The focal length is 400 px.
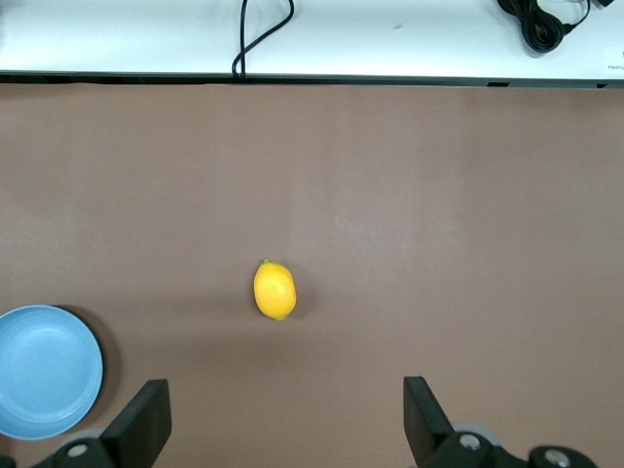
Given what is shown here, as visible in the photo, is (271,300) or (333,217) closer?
(271,300)

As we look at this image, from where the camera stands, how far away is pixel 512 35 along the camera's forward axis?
658 millimetres

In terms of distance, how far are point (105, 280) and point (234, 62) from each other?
0.408 meters

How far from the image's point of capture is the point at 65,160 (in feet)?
2.093

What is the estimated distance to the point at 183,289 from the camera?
24.59 inches

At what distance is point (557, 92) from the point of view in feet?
2.128

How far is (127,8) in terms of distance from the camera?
66.1 cm

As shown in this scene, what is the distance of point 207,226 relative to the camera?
632 millimetres

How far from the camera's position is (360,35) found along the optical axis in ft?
2.160

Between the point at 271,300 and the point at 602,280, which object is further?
the point at 602,280

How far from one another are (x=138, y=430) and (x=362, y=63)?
25.52 inches

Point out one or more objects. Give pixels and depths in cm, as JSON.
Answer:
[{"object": "blue plate", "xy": [39, 373], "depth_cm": 60.6}]

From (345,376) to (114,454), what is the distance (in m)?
0.541

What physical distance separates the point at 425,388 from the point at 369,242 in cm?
49.9

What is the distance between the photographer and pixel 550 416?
2.008 ft

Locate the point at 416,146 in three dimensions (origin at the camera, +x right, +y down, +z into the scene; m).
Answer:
(0.169, -0.141, 0.641)

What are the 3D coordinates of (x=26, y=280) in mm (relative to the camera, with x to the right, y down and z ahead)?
(-451, 73, 623)
